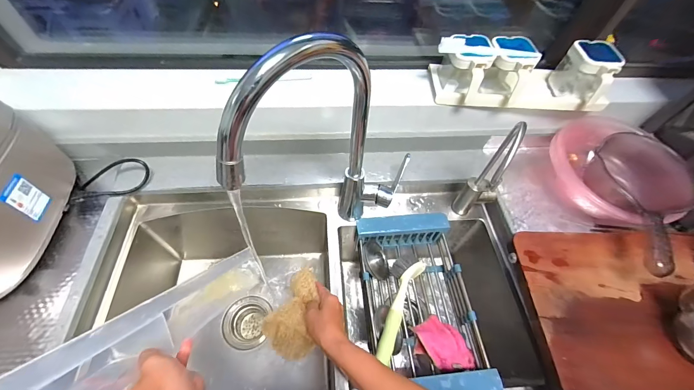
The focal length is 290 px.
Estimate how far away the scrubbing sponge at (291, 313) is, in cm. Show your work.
Edges: (301, 268), (296, 360)
Actual size ≈ 15.5 cm
Size in pixels = √((301 − 296)² + (360 − 268)²) = 92 px
Distance = focal length × actual size ÷ size in pixels = 290 × 15.5 ÷ 92 = 48.9 cm
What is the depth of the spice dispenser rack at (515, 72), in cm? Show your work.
Edges: (428, 67), (614, 77)
Actual size ≈ 36.9 cm
Size in pixels = √((614 − 428)² + (77 − 67)²) = 186 px
Distance = focal length × actual size ÷ size in pixels = 290 × 36.9 ÷ 186 = 57.5 cm
